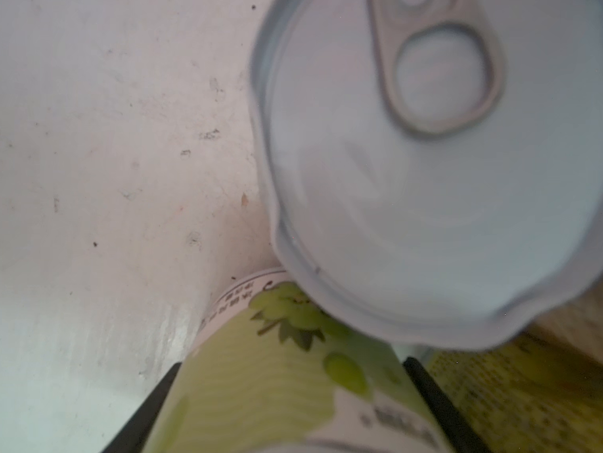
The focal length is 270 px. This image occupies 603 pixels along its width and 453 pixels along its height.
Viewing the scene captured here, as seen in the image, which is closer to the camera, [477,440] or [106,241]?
[477,440]

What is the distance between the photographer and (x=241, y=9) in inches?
3.93

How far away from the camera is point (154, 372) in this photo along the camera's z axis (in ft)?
0.341

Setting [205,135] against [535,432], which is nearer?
[535,432]

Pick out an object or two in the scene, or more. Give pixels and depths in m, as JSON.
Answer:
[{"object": "green-labelled can", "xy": [230, 404], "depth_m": 0.046}]

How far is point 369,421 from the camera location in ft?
0.150

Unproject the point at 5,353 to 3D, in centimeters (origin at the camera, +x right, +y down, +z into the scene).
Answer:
(-11.6, 4.7, 9.6)

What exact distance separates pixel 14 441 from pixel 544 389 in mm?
186

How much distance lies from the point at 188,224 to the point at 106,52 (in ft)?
0.218

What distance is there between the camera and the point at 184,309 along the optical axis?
0.341 feet

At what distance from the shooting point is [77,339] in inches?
3.91

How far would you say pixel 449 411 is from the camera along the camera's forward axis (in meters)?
0.065

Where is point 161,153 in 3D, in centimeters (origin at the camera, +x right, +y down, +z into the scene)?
(-5.4, -2.6, 9.9)

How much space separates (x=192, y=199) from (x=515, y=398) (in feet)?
0.382

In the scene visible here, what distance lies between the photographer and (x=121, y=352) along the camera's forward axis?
0.102 metres

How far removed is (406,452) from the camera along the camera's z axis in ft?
0.149

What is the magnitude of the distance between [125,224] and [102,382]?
2.39 inches
